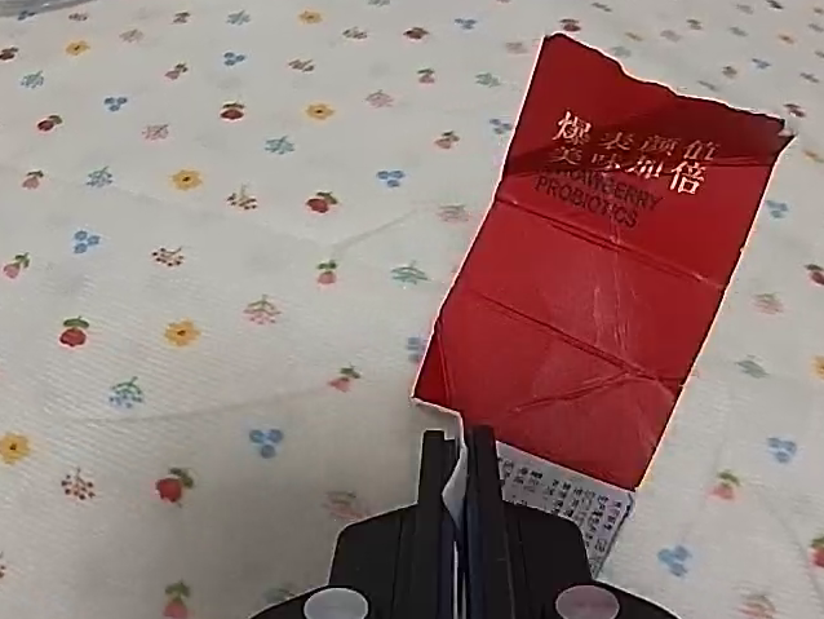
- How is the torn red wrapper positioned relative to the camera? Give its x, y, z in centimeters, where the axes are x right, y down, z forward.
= (2.4, 0.9, 14.0)
